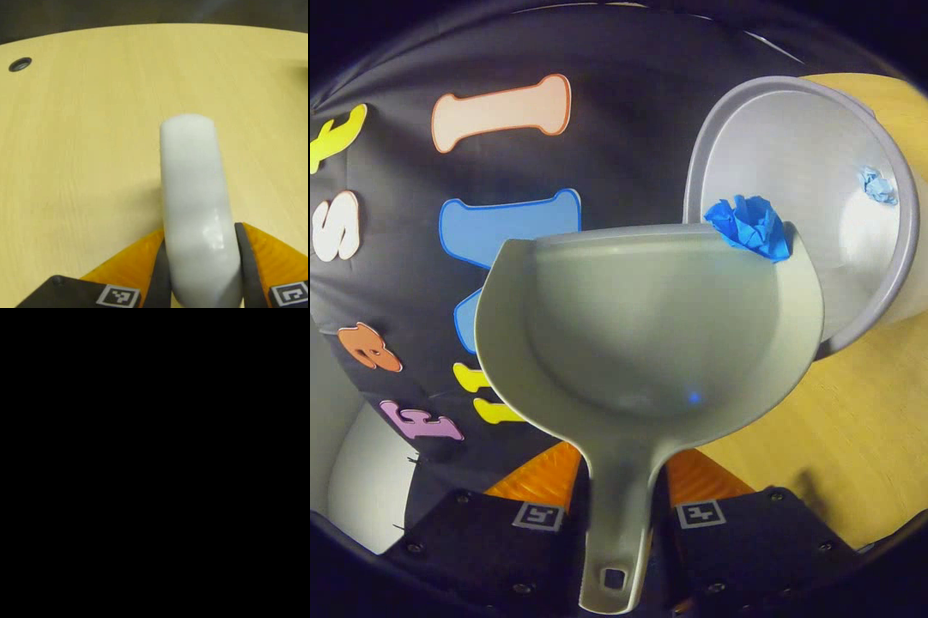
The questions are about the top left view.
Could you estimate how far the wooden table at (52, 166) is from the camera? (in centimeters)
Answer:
30.8 cm
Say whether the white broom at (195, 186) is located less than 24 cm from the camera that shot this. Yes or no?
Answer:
yes
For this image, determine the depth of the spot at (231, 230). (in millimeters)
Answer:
120 mm
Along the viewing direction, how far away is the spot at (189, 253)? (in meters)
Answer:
0.113 m
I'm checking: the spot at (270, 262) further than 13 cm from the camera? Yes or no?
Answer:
no
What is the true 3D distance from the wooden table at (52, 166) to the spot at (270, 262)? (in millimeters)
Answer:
297 mm
